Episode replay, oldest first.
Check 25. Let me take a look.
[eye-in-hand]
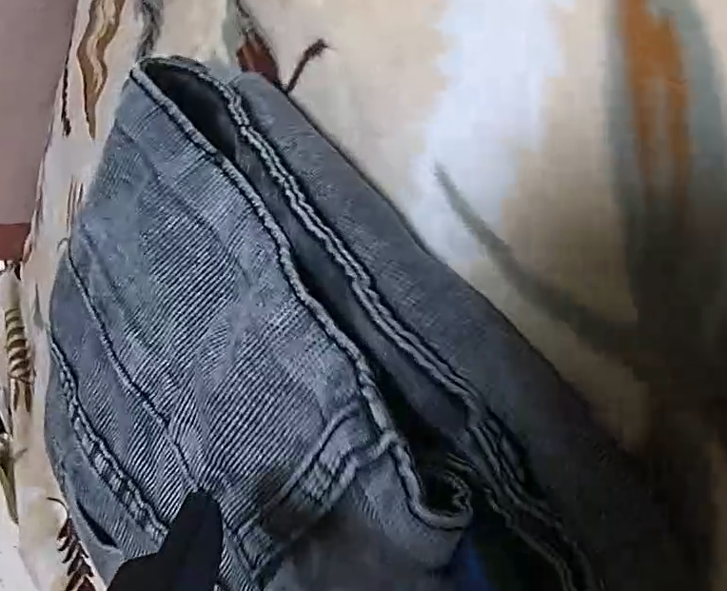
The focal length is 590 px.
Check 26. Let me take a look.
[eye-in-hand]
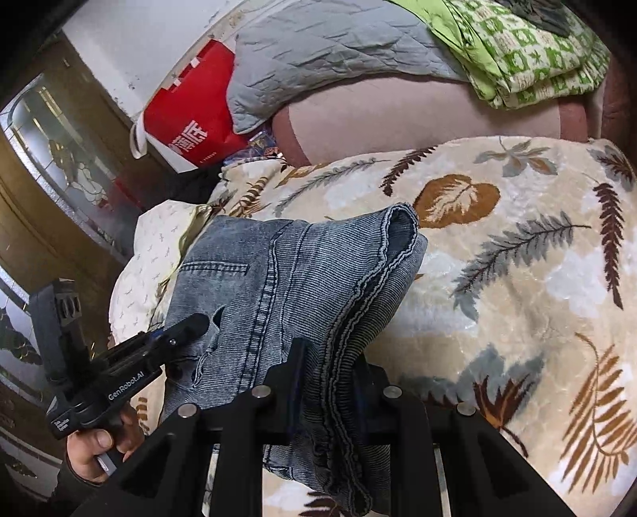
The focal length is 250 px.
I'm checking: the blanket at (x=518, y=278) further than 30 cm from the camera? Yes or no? No
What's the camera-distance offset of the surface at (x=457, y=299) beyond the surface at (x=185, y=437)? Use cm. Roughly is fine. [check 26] Around 16 cm
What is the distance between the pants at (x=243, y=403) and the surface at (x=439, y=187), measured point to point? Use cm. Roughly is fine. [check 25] Around 7 cm
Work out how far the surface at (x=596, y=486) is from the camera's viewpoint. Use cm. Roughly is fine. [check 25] Around 10 cm
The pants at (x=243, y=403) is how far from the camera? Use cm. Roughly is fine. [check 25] Around 13 cm
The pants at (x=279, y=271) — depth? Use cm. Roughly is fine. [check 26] Around 16 cm
